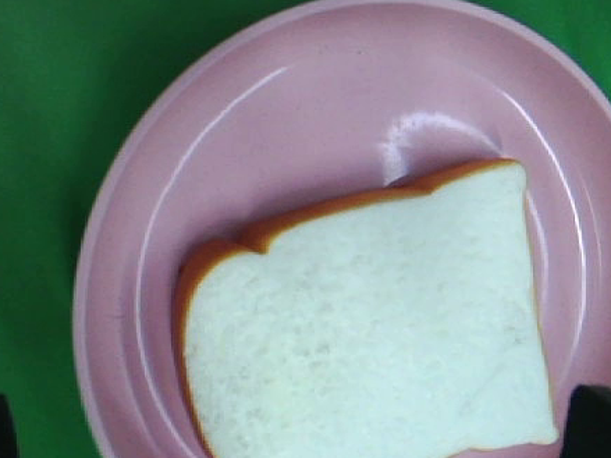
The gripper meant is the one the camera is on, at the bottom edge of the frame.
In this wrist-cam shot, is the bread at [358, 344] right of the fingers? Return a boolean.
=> True
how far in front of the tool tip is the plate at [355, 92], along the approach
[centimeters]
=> 13.4 centimeters.
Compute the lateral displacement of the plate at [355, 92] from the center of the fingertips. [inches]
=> Right 0.9 inches.
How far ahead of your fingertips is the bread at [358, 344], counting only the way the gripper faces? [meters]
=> 0.099 meters.
